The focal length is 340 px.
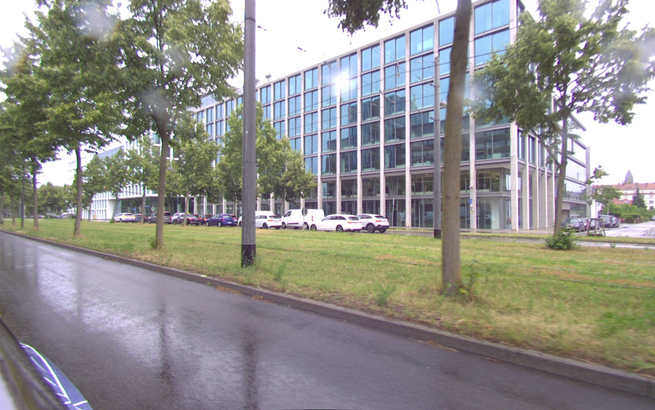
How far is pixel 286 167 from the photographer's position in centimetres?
4103

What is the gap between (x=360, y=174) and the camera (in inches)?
1882

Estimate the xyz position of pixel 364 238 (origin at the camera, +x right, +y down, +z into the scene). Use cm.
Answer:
(205, 162, 1644)

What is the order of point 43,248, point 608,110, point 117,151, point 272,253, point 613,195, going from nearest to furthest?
1. point 272,253
2. point 608,110
3. point 43,248
4. point 613,195
5. point 117,151

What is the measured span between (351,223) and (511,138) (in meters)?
21.5

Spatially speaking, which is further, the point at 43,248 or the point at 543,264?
the point at 43,248

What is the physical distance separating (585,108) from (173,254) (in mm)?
16006

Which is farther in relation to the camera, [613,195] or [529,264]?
[613,195]

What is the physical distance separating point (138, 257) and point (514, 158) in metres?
36.3

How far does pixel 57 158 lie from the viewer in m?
22.8

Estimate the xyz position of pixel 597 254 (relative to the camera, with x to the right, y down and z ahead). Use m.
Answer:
(8.39, 1.49, 10.40)

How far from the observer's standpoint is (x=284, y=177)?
3985 cm

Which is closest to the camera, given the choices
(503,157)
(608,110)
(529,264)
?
(529,264)

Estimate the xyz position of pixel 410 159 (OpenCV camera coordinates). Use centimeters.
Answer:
(1117, -551, 4305)

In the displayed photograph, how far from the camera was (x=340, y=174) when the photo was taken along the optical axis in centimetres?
5007

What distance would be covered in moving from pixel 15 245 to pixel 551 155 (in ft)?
180

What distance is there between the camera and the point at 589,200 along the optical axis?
2252 cm

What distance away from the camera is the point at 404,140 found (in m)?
43.6

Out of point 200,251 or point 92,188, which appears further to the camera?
point 92,188

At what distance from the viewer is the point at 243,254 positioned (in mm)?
10346

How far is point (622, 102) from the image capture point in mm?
11373

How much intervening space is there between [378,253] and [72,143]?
14.8 meters

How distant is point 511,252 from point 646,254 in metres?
3.95
